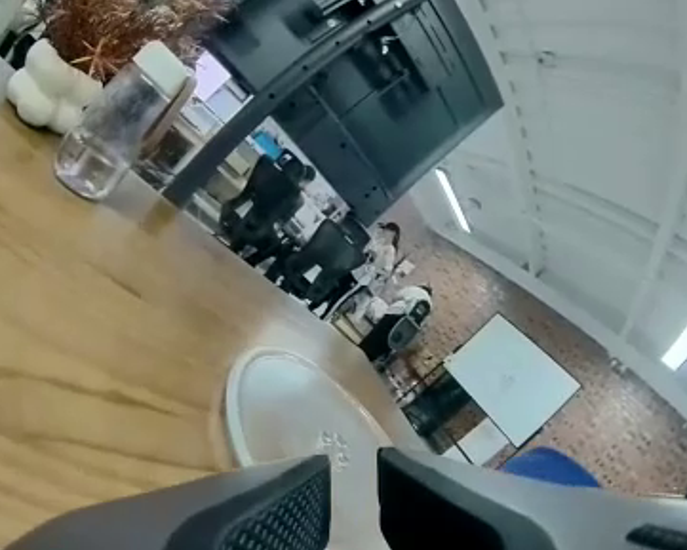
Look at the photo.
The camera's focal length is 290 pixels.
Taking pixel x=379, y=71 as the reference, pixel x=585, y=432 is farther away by 1.58 metres.
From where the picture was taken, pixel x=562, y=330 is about 3.04 metres away.
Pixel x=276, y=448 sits 0.19 metres from the camera.
